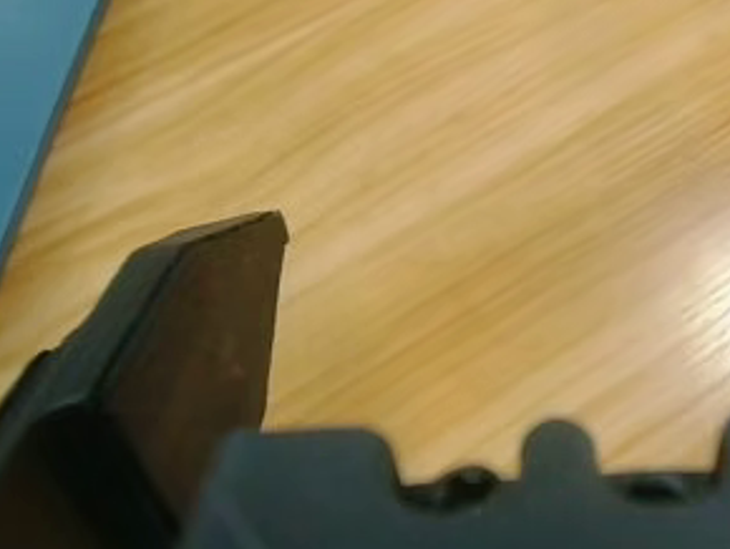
Q1. i need the depth for the spot at pixel column 315, row 411
Answer in inches.
A1. Estimated at 11.2 inches.

Q2. What's the range from the camera to the spot at pixel column 230, row 127 in inches?
A2. Close to 12.2 inches.

Q3. Give me the range from the camera to the spot at pixel column 592, row 225. Answer in inches.
A3. Estimated at 11.2 inches.

Q4. From the camera, how far is the spot at pixel column 670, row 107 in inches?
A4. Its depth is about 11.3 inches.

Q5. How far does the camera sit from the spot at pixel column 242, row 175 in inches?
A5. 12.0 inches or so.

Q6. Distance of the spot at pixel column 356, row 265 from the lens in inches?
A6. Roughly 11.5 inches.

Q7. What's the as-the-crow-flies distance from the spot at pixel column 376, row 409 to the spot at pixel column 242, row 175 in inches?
A7. roughly 4.1 inches

